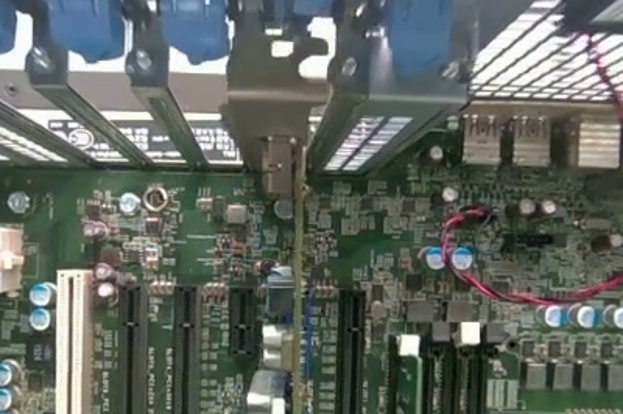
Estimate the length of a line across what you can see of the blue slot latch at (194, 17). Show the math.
Physical span ≈ 1.1 cm
Edges: (162, 20), (226, 16)
Span in the image = √((226 - 162)² + (20 - 16)²) = 64 px
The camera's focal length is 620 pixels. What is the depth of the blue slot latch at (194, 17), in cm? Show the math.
Distance = focal length × physical span / span in the image = 620 × 1.1 / 64 = 10.7 cm
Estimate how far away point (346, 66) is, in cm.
12.1
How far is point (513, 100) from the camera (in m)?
0.196
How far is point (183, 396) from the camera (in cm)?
23.2
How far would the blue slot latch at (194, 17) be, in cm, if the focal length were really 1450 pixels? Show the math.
Distance = focal length × physical span / span in the image = 1450 × 1.1 / 64 = 24.9 cm
